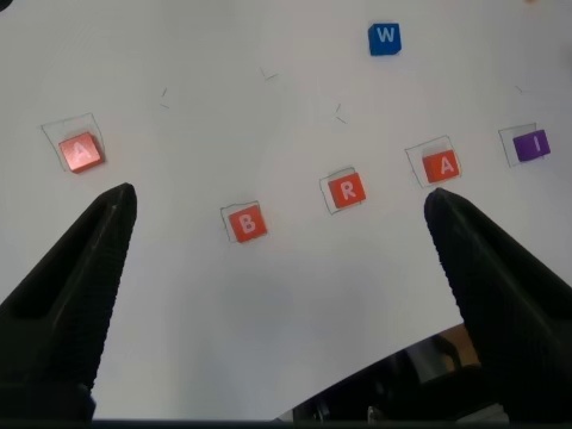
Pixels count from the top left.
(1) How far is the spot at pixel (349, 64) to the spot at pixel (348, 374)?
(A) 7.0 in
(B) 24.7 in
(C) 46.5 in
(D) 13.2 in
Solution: (D) 13.2 in
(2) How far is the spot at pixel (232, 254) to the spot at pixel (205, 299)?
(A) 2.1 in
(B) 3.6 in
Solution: (A) 2.1 in
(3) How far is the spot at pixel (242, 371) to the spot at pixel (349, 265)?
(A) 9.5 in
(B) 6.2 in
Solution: (B) 6.2 in
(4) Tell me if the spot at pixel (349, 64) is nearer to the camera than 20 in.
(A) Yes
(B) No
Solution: (A) Yes
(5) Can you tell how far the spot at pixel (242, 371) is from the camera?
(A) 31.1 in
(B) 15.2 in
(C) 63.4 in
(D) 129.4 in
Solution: (B) 15.2 in
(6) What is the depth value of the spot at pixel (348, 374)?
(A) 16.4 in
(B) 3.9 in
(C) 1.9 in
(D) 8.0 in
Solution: (A) 16.4 in
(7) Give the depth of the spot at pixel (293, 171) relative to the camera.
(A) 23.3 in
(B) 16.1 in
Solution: (B) 16.1 in
